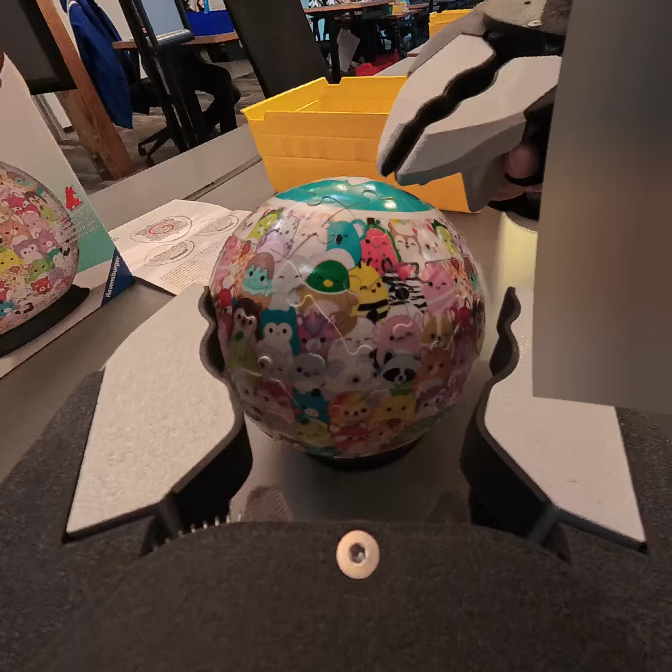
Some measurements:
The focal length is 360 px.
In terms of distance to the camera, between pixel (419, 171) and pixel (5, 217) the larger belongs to pixel (5, 217).
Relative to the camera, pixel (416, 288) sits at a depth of eleven centimetres.
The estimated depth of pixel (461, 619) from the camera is five centimetres.
